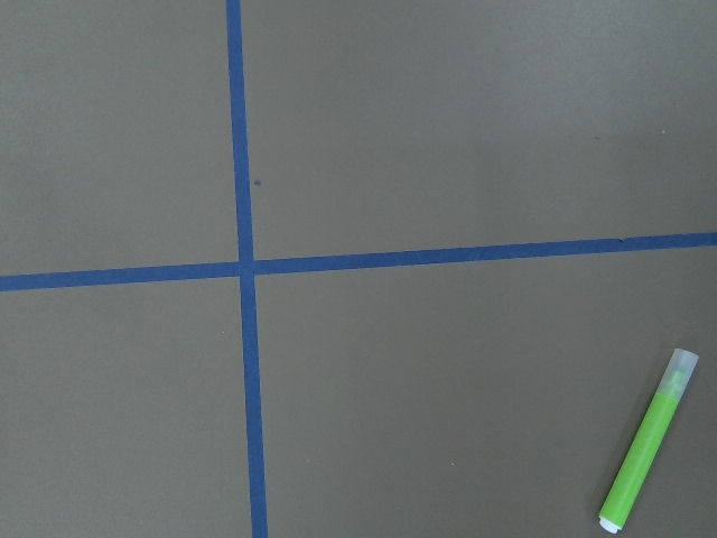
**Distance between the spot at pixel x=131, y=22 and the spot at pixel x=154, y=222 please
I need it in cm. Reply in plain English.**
Approximately 14.5 cm.

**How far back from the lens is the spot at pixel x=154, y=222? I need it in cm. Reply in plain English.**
Close to 35.5 cm.

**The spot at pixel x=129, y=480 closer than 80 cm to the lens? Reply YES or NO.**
YES.

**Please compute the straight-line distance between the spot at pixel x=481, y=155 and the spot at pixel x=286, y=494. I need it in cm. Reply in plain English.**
Close to 27.1 cm.

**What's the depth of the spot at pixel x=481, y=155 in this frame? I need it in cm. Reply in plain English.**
That's 37.6 cm.

